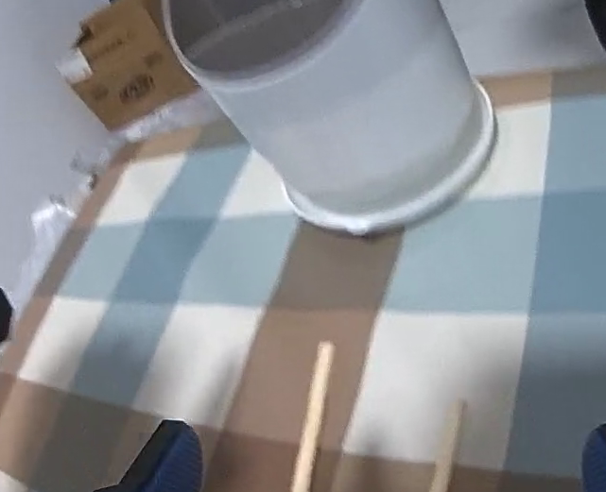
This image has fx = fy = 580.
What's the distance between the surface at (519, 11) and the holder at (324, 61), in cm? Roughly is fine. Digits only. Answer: 104
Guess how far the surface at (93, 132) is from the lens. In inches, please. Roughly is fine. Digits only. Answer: 51
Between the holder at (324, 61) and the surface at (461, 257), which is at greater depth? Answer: surface at (461, 257)
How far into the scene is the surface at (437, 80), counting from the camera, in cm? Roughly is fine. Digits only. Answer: 23
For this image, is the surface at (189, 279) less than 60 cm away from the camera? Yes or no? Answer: yes
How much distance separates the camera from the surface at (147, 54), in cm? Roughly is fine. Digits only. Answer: 112
